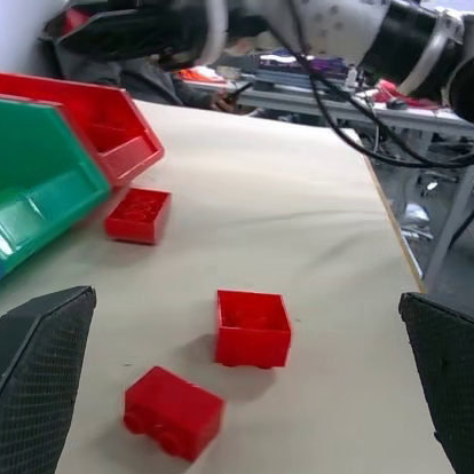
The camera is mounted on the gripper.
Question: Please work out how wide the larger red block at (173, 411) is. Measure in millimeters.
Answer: 25 millimeters.

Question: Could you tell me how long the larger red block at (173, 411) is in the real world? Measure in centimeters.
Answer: 3.6 centimeters.

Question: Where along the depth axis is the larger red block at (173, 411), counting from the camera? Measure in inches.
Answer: 6.3 inches.

